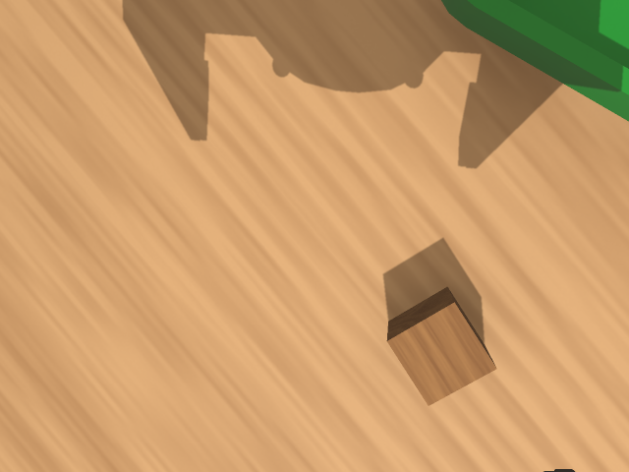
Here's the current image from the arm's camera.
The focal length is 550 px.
Operator: How far is pixel (455, 88) from the block @ (438, 346) (cm)?
Robot: Looks like 7.2 centimetres.
Operator: Estimate depth: the block @ (438, 346). Measure in cm.
Robot: About 14.2 centimetres.
Operator: Between pixel (553, 53) and pixel (493, 386), what's closest to the camera?
Robot: The closer one is pixel (553, 53).
Operator: Estimate the distance between the camera and pixel (318, 170). Measure in cm.
Robot: The camera is 16.2 centimetres from pixel (318, 170).
Operator: How far is pixel (455, 88) from where the picture was taken (cm)?
Robot: It's 15.4 centimetres away.
